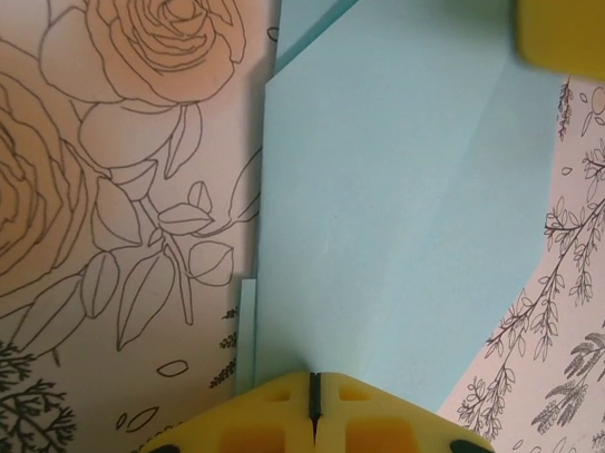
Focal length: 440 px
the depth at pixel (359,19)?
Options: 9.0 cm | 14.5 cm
9.0 cm
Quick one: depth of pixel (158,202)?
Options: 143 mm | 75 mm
75 mm
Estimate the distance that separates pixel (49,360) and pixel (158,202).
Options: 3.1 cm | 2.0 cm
3.1 cm
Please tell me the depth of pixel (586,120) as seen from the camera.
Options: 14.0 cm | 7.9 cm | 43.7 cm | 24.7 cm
14.0 cm
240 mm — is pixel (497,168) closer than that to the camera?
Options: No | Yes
Yes
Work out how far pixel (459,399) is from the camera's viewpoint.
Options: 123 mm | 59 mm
123 mm
